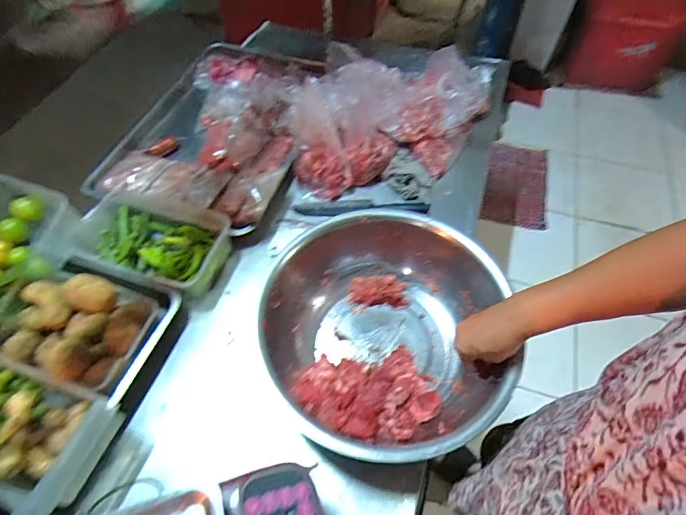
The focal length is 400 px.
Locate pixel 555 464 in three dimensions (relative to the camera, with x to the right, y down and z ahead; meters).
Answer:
(0.193, 0.189, 0.363)

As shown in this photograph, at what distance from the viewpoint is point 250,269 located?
2.468 ft

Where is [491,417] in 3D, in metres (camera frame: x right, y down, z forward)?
(0.183, 0.197, 0.491)

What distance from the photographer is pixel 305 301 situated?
677 mm

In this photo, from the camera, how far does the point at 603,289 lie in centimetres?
43.1

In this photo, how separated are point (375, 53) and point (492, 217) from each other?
2.640ft

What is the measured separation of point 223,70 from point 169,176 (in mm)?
377

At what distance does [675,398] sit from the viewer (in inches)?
8.50

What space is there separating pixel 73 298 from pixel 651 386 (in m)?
0.713

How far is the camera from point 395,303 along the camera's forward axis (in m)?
0.699

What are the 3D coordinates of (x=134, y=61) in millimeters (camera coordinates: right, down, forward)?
(-538, -505, 1027)

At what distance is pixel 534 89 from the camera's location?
6.628ft

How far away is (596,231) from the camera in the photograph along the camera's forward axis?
1622 mm

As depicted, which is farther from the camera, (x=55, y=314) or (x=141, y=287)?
(x=141, y=287)

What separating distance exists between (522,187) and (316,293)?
1383 millimetres

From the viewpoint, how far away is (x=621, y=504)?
237mm

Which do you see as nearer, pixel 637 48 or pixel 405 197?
pixel 405 197

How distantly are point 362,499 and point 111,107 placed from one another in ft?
3.748

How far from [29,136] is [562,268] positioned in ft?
6.106

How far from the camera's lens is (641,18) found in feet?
6.449

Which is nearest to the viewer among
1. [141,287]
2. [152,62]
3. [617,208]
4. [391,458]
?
[391,458]

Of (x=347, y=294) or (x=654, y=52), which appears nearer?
(x=347, y=294)

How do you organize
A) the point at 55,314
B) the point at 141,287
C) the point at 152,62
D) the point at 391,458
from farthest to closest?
the point at 152,62 → the point at 141,287 → the point at 55,314 → the point at 391,458
